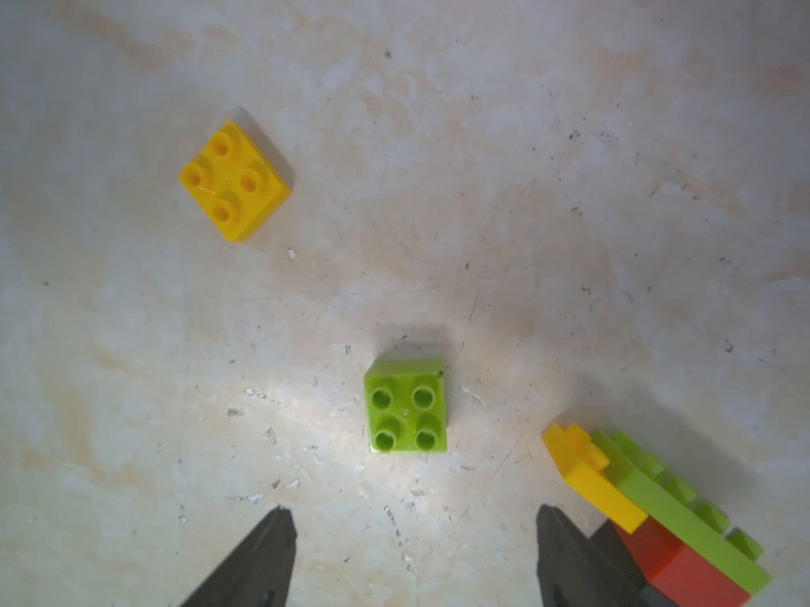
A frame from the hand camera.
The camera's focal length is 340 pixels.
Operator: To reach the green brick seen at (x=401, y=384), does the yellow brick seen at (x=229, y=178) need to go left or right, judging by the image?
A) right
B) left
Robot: A
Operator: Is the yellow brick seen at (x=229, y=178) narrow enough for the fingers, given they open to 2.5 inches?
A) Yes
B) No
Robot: A
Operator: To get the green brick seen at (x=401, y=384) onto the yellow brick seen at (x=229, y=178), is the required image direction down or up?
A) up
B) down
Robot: A
